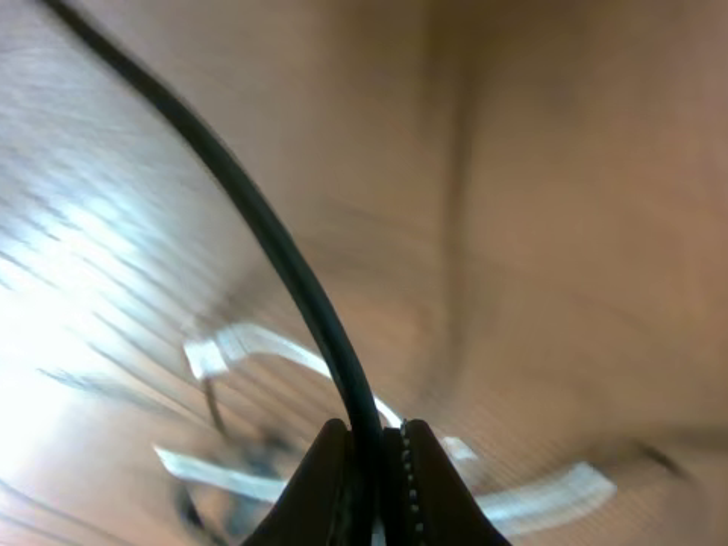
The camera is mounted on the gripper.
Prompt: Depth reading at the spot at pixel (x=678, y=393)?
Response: From where the picture was taken, the spot at pixel (x=678, y=393) is about 0.278 metres away.

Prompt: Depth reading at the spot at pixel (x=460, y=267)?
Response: From where the picture was taken, the spot at pixel (x=460, y=267) is about 0.195 metres away.

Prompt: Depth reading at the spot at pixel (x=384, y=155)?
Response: From where the picture was taken, the spot at pixel (x=384, y=155) is about 0.164 metres away.

